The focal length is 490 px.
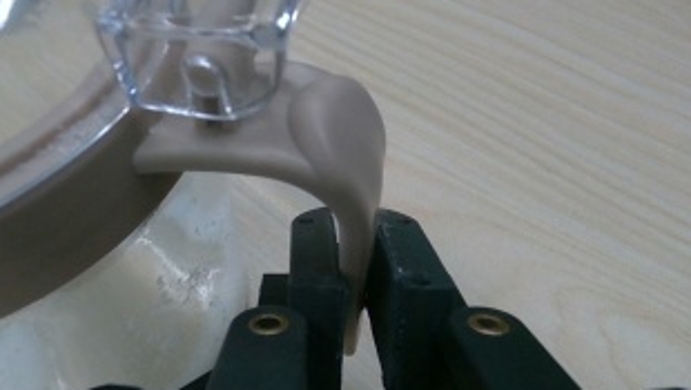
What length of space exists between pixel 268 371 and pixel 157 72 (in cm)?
4.4

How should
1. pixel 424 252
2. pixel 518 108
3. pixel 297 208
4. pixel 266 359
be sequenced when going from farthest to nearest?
pixel 518 108 → pixel 297 208 → pixel 424 252 → pixel 266 359

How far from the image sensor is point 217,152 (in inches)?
2.73

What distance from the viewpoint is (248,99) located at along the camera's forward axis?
7.0 cm

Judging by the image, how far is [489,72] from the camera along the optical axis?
8.03 inches

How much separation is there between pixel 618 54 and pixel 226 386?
0.223 m

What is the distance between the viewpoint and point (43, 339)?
0.103 metres

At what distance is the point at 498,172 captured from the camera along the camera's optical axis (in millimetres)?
173

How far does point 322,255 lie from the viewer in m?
0.084

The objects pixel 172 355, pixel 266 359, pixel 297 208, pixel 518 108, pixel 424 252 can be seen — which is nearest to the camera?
pixel 266 359

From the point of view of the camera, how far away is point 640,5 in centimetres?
24.0

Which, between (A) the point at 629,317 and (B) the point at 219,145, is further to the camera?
(A) the point at 629,317

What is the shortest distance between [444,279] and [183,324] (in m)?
0.065

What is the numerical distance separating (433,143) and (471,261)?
48 millimetres

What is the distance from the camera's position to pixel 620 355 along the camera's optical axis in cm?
13.8

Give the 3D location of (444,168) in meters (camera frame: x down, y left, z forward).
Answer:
(-0.009, -0.034, 0.172)

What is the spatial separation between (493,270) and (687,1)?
0.619 feet

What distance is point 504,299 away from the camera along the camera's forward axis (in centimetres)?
14.4

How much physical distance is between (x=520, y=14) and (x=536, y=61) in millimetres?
32

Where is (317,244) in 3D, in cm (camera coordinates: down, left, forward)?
(0.9, 0.5, 8.7)

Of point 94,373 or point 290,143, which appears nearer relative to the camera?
point 290,143

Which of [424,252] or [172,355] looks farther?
[172,355]

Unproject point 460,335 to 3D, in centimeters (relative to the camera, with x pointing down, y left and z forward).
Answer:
(2.0, -1.6, 6.8)
